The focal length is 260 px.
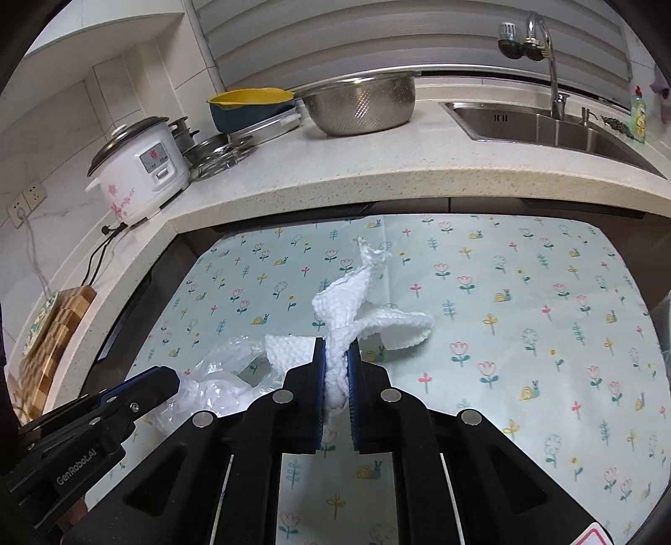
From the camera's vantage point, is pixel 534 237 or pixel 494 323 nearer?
pixel 494 323

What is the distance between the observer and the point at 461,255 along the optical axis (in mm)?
262

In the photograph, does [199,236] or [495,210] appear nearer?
[495,210]

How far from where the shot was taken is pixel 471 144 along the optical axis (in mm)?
313

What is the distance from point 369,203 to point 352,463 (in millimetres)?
302

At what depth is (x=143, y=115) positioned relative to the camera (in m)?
0.659

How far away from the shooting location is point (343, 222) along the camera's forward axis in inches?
14.34

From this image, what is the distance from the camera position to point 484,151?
288 millimetres

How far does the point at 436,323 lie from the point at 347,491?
156 mm

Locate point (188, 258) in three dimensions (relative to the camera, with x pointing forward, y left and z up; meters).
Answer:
(0.499, 0.322, 0.052)

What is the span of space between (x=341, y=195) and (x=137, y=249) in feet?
1.269

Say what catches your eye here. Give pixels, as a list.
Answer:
- twisted white paper towel (356, 310)

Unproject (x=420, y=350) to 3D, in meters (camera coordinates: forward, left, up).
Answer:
(0.202, -0.068, -0.057)

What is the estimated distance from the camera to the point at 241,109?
544mm

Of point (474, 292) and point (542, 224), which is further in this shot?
point (542, 224)

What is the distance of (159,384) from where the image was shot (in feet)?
0.370

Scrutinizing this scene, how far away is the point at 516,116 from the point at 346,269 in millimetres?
733

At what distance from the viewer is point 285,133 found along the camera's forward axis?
0.647 m
